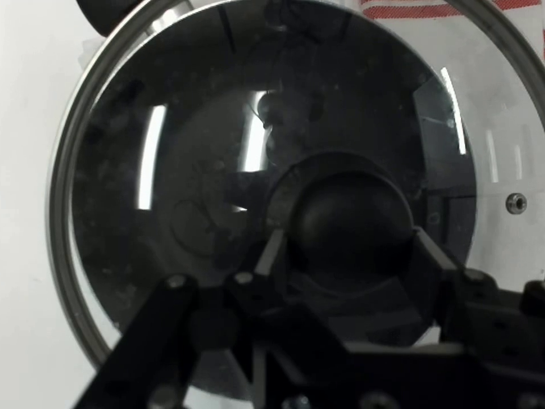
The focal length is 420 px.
Tell me whether pixel (413,157) is closer to the camera than pixel (533,35). True or false?
True.
Which has more distance from the camera: pixel (17,303) or pixel (254,191)?
Pixel (17,303).
distance pixel (38,286) and pixel (533,35)
47.0 cm.
Give me the difference in range between pixel (1,100) and pixel (267,140), the first being farther.
13.6 cm.
